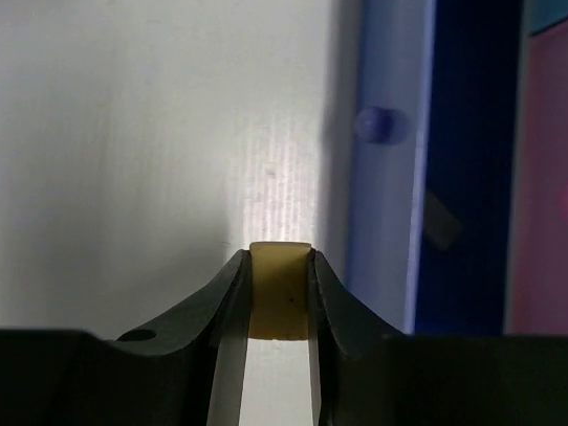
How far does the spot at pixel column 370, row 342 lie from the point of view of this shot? Estimated at 7.1 centimeters.
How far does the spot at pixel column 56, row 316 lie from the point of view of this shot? Estimated at 21.6 centimeters.
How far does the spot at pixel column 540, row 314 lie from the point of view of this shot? Estimated at 16.5 centimeters.
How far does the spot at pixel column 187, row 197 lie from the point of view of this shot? Estimated at 22.9 centimeters.
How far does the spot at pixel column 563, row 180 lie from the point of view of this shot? Estimated at 15.8 centimeters.
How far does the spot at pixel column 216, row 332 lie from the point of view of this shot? Estimated at 7.9 centimeters.
